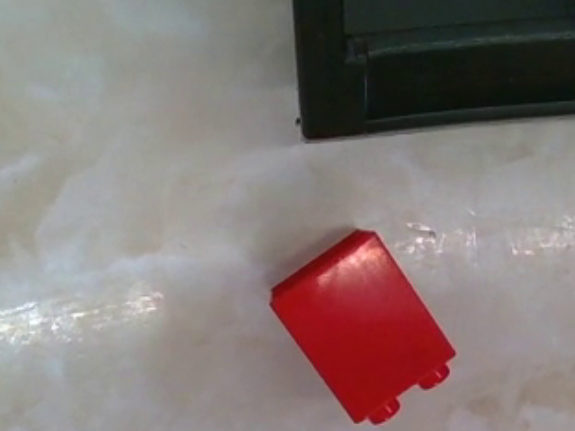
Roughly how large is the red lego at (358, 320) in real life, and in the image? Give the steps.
Real size ≈ 4.0 cm
Endpoints: (316, 260), (407, 390)
Size in the image = √((407 - 316)² + (390 - 260)²) = 159 px
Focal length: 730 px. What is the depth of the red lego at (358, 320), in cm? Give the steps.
Depth = focal length · real size / size in the image = 730 · 4.0 / 159 = 18.4 cm
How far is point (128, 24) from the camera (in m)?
0.193
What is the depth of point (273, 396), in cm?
21.3
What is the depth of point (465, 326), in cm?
21.8
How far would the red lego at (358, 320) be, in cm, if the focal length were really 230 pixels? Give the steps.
Depth = focal length · real size / size in the image = 230 · 4.0 / 159 = 5.8 cm
